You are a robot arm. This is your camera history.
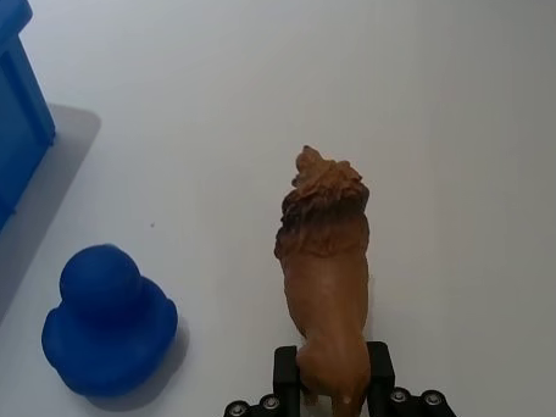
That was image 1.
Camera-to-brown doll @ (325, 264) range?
Approx. 16.6 centimetres

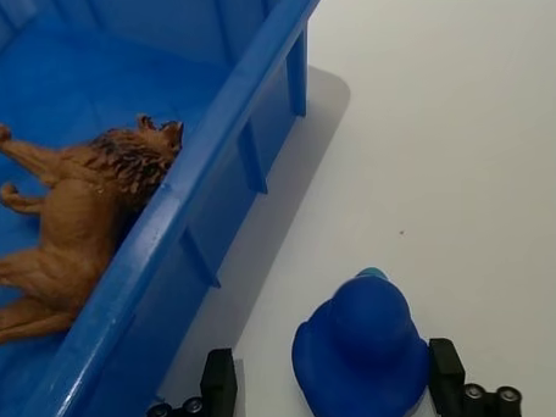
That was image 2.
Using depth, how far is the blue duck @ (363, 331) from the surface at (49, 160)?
Approx. 13.5 centimetres

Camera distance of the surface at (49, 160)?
Approx. 19.1 centimetres

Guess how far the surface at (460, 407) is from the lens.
Approx. 14.3 centimetres

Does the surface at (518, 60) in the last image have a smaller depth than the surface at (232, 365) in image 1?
Nope

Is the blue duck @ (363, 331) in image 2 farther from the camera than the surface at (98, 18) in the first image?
Nope

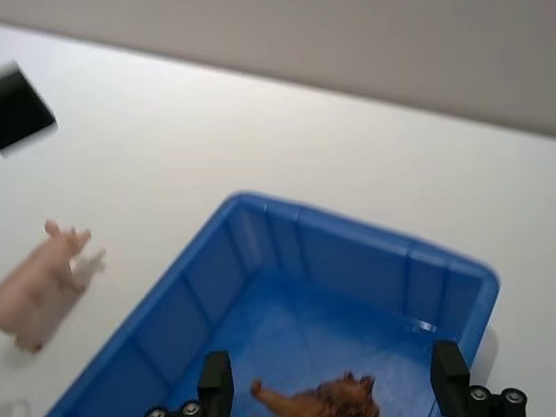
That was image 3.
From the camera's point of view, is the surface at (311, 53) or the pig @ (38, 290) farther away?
The surface at (311, 53)

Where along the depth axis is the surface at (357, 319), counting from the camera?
Approx. 32.4 centimetres

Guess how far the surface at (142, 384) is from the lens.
Approx. 28.7 centimetres

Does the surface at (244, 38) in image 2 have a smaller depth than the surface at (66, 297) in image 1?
Nope

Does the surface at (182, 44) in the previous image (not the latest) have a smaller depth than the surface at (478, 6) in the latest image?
Yep

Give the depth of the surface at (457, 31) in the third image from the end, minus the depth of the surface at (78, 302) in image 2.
19.1 centimetres

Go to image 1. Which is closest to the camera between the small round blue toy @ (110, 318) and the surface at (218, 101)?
The small round blue toy @ (110, 318)

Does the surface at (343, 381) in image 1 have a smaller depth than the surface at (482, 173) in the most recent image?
Yep

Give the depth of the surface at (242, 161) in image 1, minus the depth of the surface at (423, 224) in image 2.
6.0 centimetres

